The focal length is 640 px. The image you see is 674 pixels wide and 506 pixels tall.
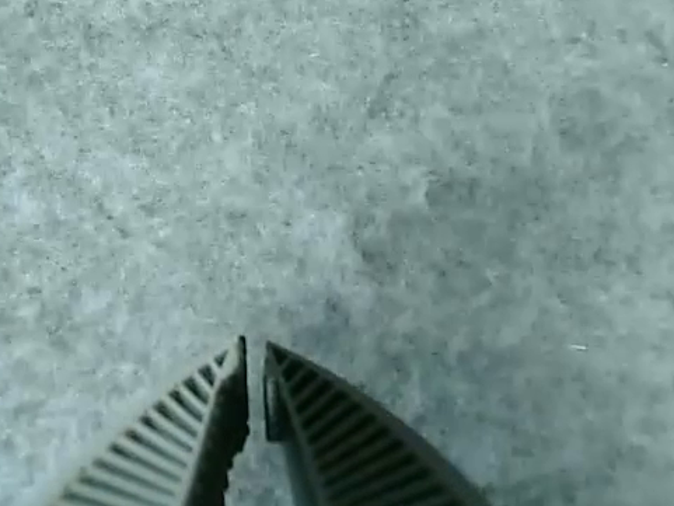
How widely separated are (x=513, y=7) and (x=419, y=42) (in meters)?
0.027

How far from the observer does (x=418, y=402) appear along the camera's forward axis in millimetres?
153

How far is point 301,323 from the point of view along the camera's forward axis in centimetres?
15.5

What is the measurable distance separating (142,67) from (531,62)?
10.1cm

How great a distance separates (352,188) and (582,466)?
0.085m

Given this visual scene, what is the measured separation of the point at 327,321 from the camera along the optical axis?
15.5cm

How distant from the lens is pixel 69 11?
16.5 centimetres

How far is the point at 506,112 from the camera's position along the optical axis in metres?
0.165

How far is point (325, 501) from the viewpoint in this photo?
3.29 inches

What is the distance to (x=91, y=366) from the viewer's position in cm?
15.0

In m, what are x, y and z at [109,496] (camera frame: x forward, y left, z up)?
(0.084, 0.030, -0.032)

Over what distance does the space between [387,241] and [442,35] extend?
5.7cm

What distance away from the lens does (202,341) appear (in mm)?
152

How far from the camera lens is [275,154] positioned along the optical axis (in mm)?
161

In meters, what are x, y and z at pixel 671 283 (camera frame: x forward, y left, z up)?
(0.161, -0.081, -0.007)

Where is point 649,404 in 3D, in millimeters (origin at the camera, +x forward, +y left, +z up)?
(156, -74, -36)

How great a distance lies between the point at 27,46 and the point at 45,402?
0.302 ft

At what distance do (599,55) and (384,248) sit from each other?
0.248ft
